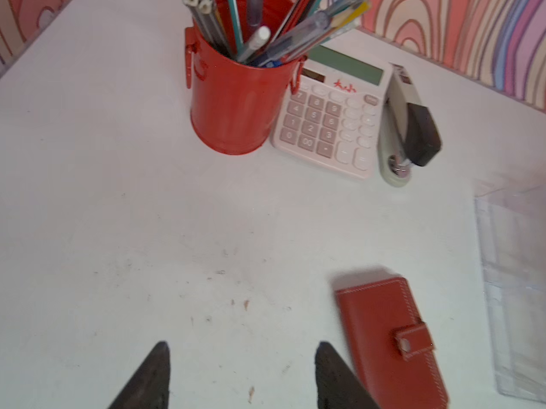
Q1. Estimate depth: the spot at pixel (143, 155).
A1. approx. 28.0 cm

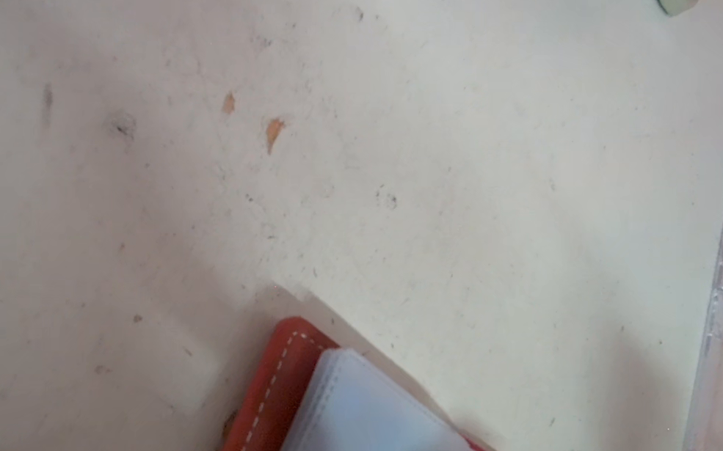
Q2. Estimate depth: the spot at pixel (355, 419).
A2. approx. 10.8 cm

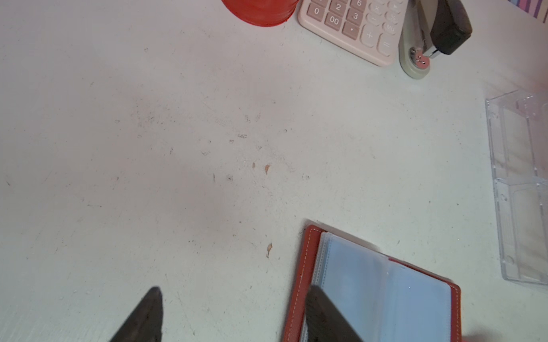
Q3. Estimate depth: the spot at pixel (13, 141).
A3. approx. 17.0 cm

